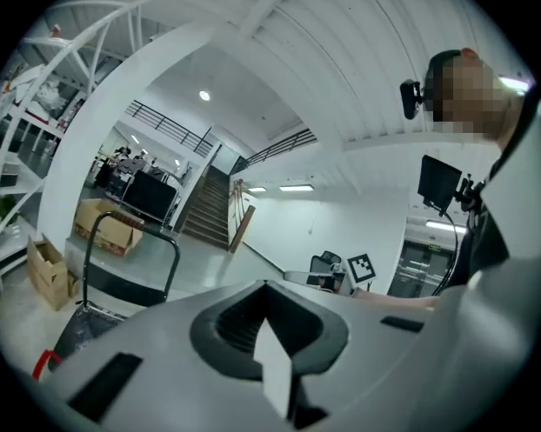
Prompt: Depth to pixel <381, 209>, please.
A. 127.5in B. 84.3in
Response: B

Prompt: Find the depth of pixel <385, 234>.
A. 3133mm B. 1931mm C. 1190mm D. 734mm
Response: B

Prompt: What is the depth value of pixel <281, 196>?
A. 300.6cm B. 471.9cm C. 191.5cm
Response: B

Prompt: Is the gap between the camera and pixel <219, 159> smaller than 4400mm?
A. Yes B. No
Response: B

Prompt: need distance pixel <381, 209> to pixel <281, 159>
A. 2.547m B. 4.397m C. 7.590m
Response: A

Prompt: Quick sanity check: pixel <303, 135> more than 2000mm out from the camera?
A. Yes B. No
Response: A

